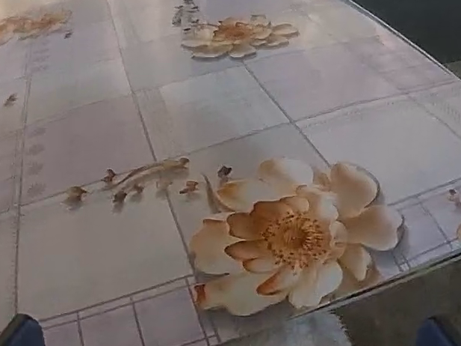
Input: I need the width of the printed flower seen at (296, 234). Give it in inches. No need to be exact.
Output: 5 inches
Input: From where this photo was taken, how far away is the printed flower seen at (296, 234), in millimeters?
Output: 243 millimeters
